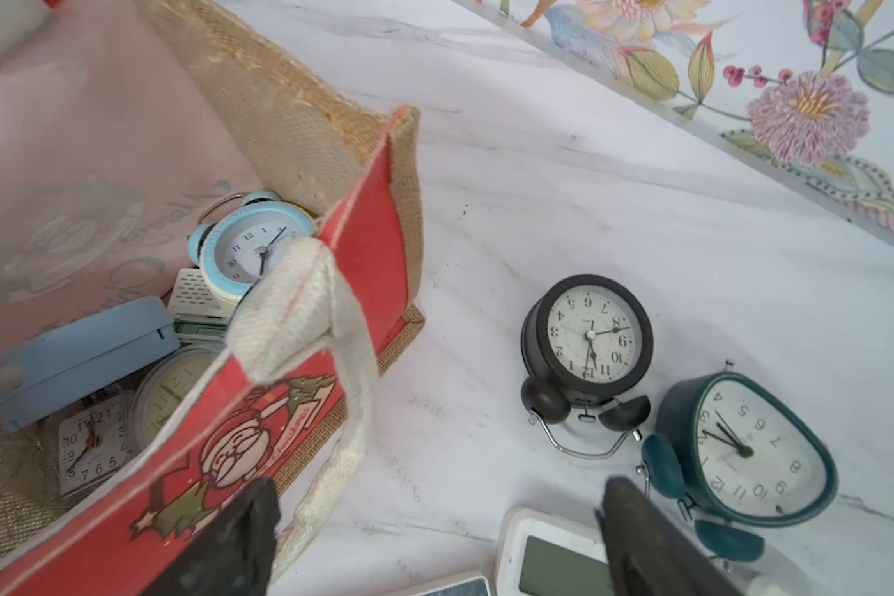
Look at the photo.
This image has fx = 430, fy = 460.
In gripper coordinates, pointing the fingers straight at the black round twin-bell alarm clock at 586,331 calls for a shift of 10.3 cm to the right and 8.9 cm down.
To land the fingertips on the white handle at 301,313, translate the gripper 3.7 cm to the left, 2.6 cm up and 3.2 cm forward.
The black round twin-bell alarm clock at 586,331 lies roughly 23.2 cm from the fingertips.
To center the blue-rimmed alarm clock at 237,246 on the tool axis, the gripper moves 14.1 cm to the left and 3.6 cm down.
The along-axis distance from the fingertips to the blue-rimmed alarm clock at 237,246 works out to 20.5 cm.
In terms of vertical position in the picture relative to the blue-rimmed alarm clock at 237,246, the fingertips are further down.
